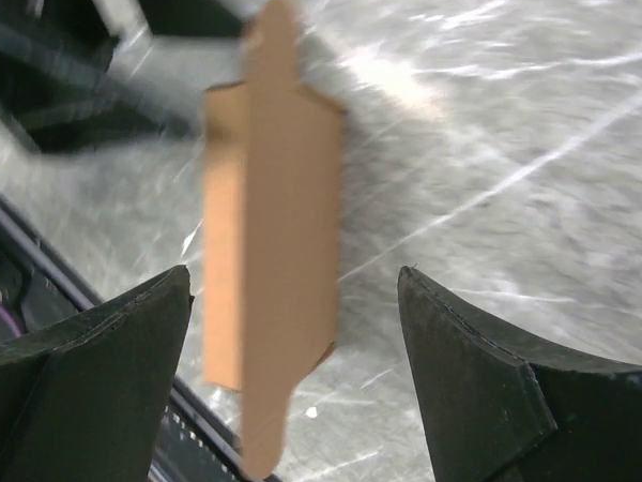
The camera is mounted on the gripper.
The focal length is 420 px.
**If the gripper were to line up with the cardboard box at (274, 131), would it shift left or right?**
Left.

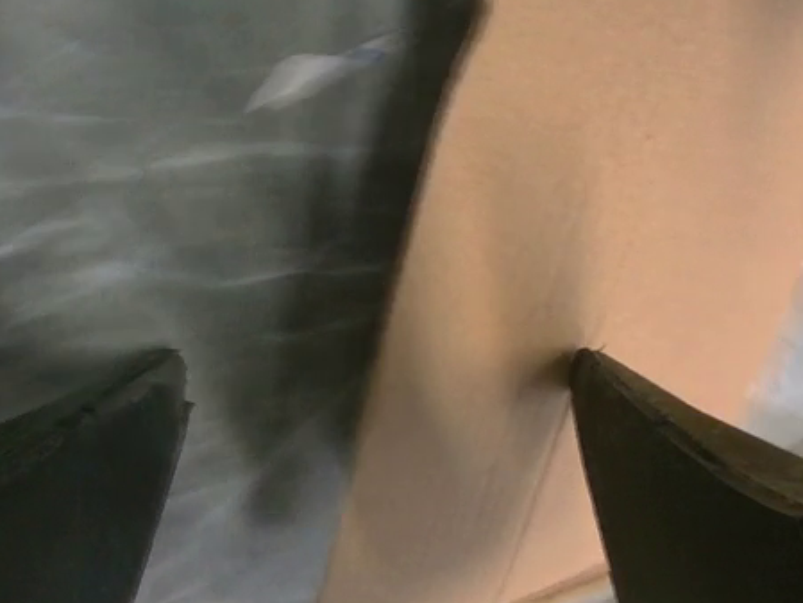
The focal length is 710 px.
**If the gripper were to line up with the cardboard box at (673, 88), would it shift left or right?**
Right.

